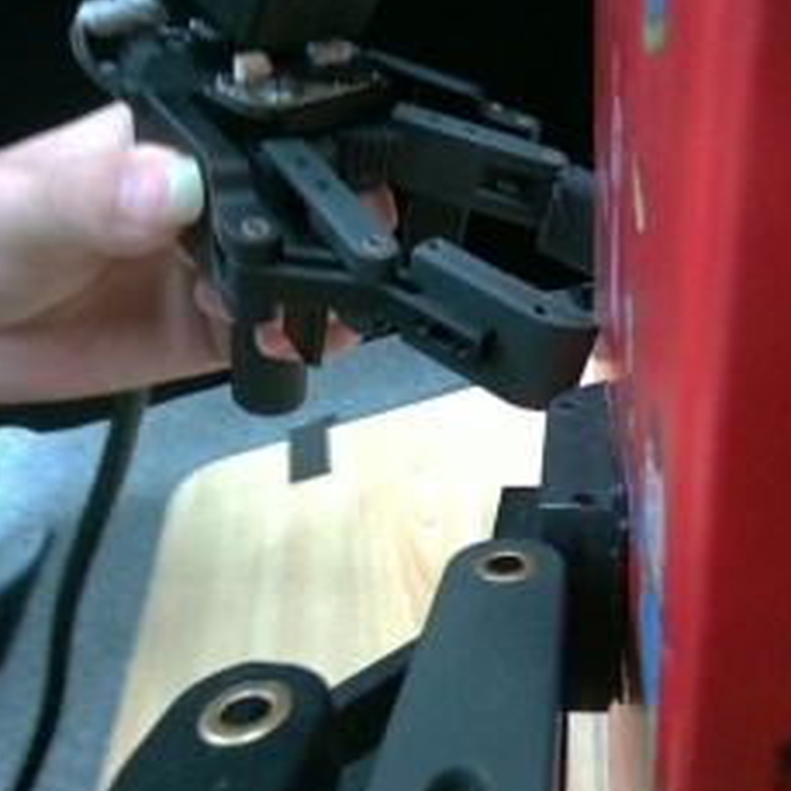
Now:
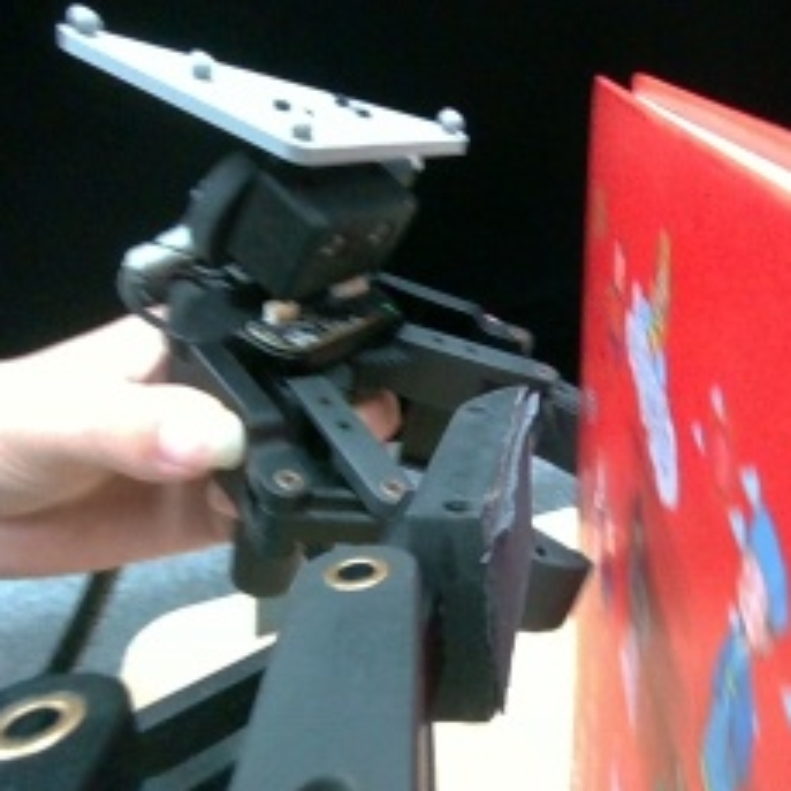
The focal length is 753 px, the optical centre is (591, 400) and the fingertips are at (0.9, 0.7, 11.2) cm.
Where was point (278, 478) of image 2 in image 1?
[244, 227]
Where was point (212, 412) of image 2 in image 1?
[170, 161]
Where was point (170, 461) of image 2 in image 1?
[129, 221]
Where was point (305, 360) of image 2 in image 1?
[280, 121]
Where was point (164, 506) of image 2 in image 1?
[166, 319]
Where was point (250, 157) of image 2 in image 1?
out of view
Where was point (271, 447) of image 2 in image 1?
[236, 196]
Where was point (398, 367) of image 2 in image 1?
[391, 146]
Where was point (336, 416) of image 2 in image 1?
[315, 178]
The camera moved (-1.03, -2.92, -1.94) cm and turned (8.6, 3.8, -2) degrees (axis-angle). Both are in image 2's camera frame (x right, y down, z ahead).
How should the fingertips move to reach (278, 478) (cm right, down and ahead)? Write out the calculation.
Same point in image 1: (244, 227)
Lens distortion: small
Without the rotation = (244, 227) rotated by (-8.6, -3.8, 2) degrees = (195, 326)
Disparity in y = 326 - 478 = -152 px
Pixels from centre = 326 - 400 = -74 px
Depth = (focal length × move down - pixels from centre × move ahead) / disparity = (753 × (-2.92) - (-74) × (-1.94)) / (-152) = (-2198.76 - 143.56) / (-152) = -2342.32 / (-152) = 15.4 cm
Right of the camera = (x - centre x) × depth / focal length = (278 - 591) × 15.4 / 753 = -6.4 cm
Down from the camera = (y - centre y) × depth / focal length = (478 - 400) × 15.4 / 753 = 1.6 cm
Offset = (right, down, depth) - fingertips = (-6.4, 1.6, 15.4) - (0.9, 0.7, 11.2) = (-7.3, 0.9, 4.2) cm
Would closing now pinch that exact spot? no
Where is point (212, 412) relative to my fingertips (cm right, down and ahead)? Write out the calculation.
Same point in image 1: (170, 161)
Lens distortion: small
Without the rotation = (170, 161) rotated by (-8.6, -3.8, 2) degrees = (126, 259)
Disparity in y = 259 - 412 = -153 px
Pixels from centre = 259 - 400 = -141 px
Depth = (focal length × move down - pixels from centre × move ahead) / disparity = (753 × (-2.92) - (-141) × (-1.94)) / (-153) = (-2198.76 - 273.54) / (-153) = -2472.3 / (-153) = 16.2 cm
Right of the camera = (x - centre x) × depth / focal length = (212 - 591) × 16.2 / 753 = -8.2 cm
Down from the camera = (y - centre y) × depth / focal length = (412 - 400) × 16.2 / 753 = 0.3 cm
Offset = (right, down, depth) - fingertips = (-8.2, 0.3, 16.2) - (0.9, 0.7, 11.2) = (-9.1, -0.4, 5.0) cm
Would closing now pinch that exact spot? no
